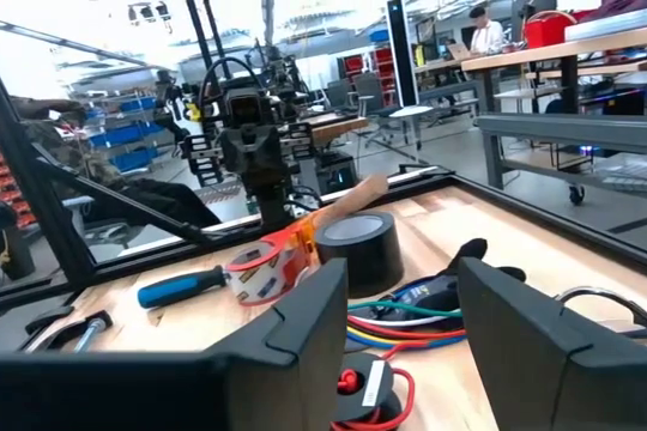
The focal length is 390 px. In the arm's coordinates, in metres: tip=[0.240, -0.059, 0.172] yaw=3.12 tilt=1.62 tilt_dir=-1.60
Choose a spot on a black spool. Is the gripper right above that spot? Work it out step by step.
Black spool: at (351, 412)
Where the gripper would land: below the image
Offset right in the image ≈ -0.050 m
Offset up in the image ≈ 0.117 m
Image right, in the arm's axes = (cos(yaw), sin(yaw)) = (cos(3.12), sin(3.12)) = (-1.000, 0.022)
Image up, in the arm's axes = (-sin(yaw), cos(yaw)) = (-0.022, -1.000)
Move = offset right × image right + offset up × image up = -0.050 × (-1.000, 0.022) + 0.117 × (-0.022, -1.000) = (0.047, -0.118) m
Goal = tip + move = (0.240, -0.059) + (0.047, -0.118) = (0.287, -0.177) m
Length of the move = √(0.047² + (-0.118)²) = 0.127 m
Lined up (within 0.02 m)? 0.127 ≥ 0.02, so no
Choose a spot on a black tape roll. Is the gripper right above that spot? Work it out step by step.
Black tape roll: at (360, 238)
Where the gripper would land: below the image
Offset right in the image ≈ -0.038 m
Offset up in the image ≈ 0.327 m
Image right, in the arm's axes = (cos(yaw), sin(yaw)) = (cos(3.12), sin(3.12)) = (-1.000, 0.022)
Image up, in the arm's axes = (-sin(yaw), cos(yaw)) = (-0.022, -1.000)
Move = offset right × image right + offset up × image up = -0.038 × (-1.000, 0.022) + 0.327 × (-0.022, -1.000) = (0.031, -0.328) m
Goal = tip + move = (0.240, -0.059) + (0.031, -0.328) = (0.271, -0.387) m
Length of the move = √(0.031² + (-0.328)²) = 0.329 m
Lined up (within 0.02 m)? 0.329 ≥ 0.02, so no
